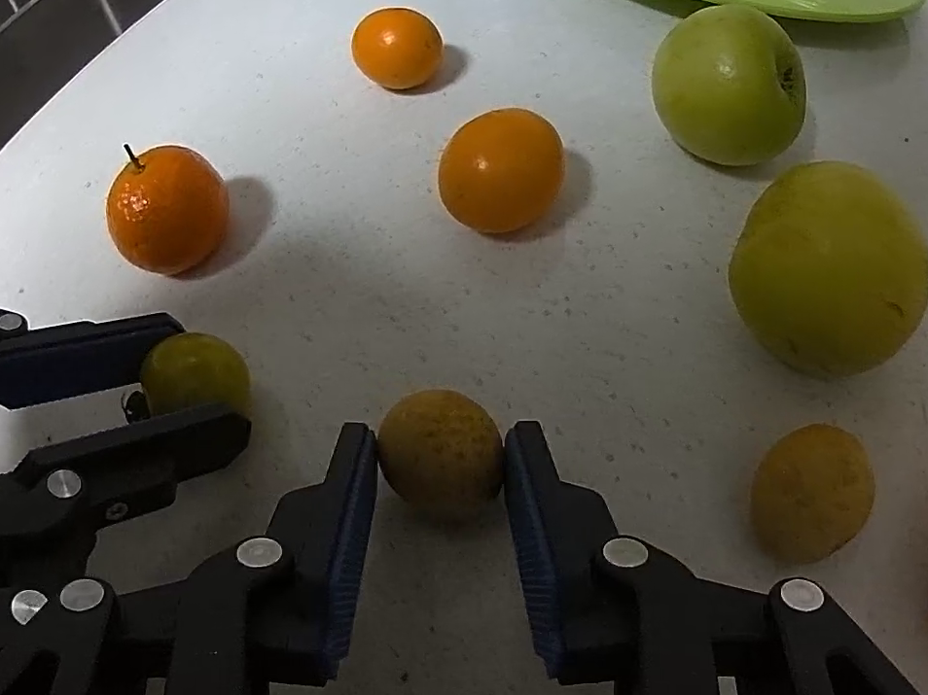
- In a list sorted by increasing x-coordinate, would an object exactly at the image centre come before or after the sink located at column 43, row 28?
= after
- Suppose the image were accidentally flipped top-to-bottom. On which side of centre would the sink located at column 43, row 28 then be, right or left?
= left
